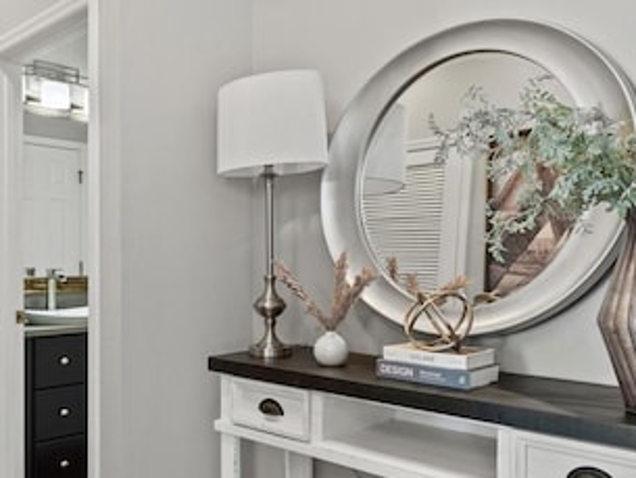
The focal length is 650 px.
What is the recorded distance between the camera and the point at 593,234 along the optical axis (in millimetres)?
1557

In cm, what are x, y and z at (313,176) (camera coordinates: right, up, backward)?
(-1, 21, -220)

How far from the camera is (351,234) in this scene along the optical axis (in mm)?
2037

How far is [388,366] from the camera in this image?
1.62 metres

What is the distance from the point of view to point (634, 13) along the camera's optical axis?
1.55 meters

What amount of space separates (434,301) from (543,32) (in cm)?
73

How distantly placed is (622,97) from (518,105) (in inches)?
9.9

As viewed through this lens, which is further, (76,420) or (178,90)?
(76,420)

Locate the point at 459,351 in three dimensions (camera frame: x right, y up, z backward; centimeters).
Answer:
(34, -27, -157)

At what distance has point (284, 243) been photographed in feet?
7.57

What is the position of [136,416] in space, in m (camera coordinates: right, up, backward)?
(-0.57, -0.56, -2.03)

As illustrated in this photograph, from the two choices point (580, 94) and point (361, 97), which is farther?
point (361, 97)

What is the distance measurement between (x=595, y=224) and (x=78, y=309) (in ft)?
10.2

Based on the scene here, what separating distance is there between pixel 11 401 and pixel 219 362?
4.18ft

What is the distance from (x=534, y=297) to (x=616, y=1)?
2.41 feet

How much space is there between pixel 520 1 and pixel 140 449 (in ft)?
5.64

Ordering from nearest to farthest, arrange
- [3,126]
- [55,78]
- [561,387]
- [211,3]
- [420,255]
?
1. [561,387]
2. [420,255]
3. [211,3]
4. [3,126]
5. [55,78]

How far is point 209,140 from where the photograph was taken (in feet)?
7.43

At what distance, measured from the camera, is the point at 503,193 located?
5.67 feet

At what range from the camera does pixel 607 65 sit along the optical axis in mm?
1538

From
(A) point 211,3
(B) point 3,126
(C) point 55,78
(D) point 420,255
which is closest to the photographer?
(D) point 420,255

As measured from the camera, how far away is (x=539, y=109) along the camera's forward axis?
4.34ft
